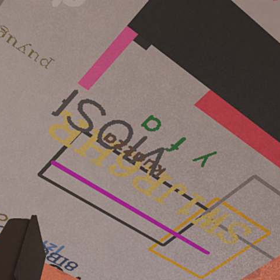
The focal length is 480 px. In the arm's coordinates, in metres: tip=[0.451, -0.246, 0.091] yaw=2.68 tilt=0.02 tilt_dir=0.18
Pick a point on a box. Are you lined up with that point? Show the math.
Box: at (152, 126)
Where the gripper would land: (194, 104)
Offset right in the picture ≈ -0.015 m
Offset up in the picture ≈ -0.010 m
Picture right, in the arm's axes = (cos(yaw), sin(yaw)) = (cos(2.68), sin(2.68)) = (-0.895, 0.445)
Picture up, in the arm's axes = (-sin(yaw), cos(yaw)) = (-0.445, -0.895)
Move = offset right · picture right + offset up · picture up = -0.015 · (-0.895, 0.445) + (-0.010) · (-0.445, -0.895) = (0.018, 0.002) m
Goal = tip + move = (0.451, -0.246) + (0.018, 0.002) = (0.469, -0.244) m
Length of the move = √(0.018² + 0.002²) = 0.018 m
Lined up (within 0.02 m)? 0.018 < 0.02, so yes
